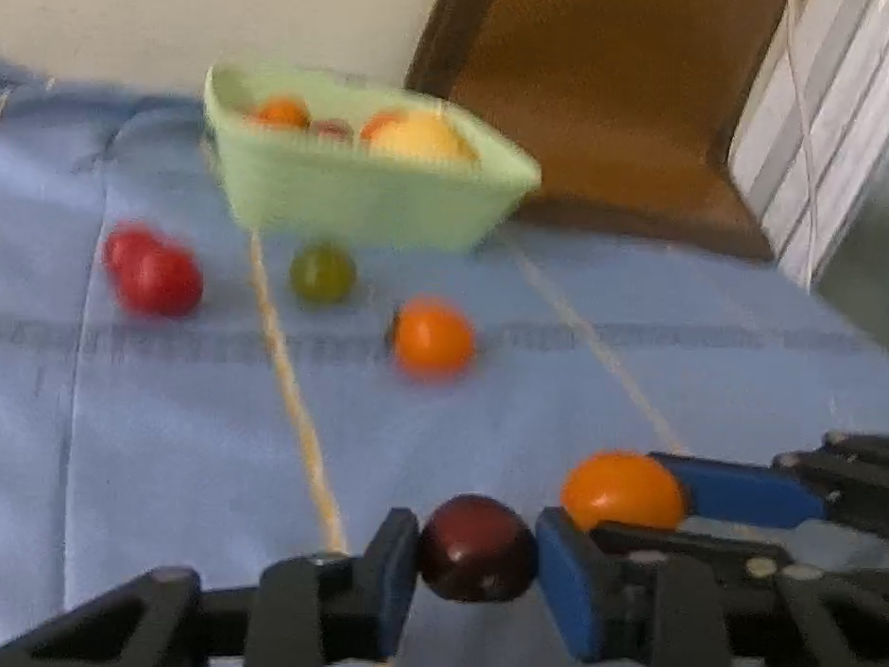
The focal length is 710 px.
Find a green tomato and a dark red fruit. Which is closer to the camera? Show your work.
Green tomato: pixel (319, 269), depth: about 26.6 cm
Dark red fruit: pixel (477, 555), depth: about 13.9 cm
Comparison: 13.9 < 26.6
Answer: dark red fruit
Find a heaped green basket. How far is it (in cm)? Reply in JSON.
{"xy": [304, 183], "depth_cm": 29.7}
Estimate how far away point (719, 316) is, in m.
0.423
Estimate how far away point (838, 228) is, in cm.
63.7
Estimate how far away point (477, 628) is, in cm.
17.6
